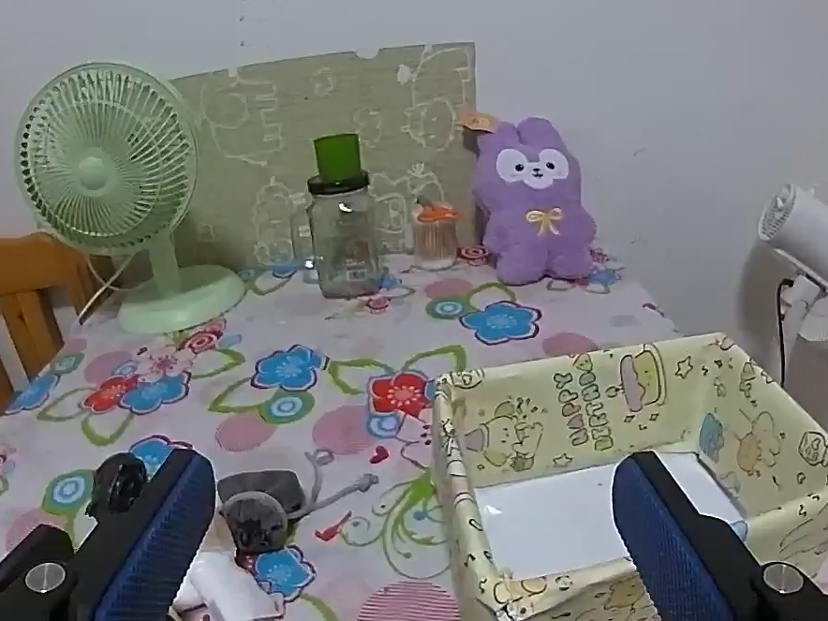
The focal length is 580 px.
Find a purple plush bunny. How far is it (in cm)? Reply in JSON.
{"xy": [528, 184], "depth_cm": 66.9}
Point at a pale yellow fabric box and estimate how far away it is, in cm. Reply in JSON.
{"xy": [679, 395], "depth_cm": 35.0}
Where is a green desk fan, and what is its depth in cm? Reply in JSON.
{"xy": [107, 154], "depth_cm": 51.2}
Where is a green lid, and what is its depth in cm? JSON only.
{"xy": [335, 154], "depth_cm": 62.9}
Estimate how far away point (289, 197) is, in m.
0.778
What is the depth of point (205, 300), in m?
0.679
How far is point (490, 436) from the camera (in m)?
0.346
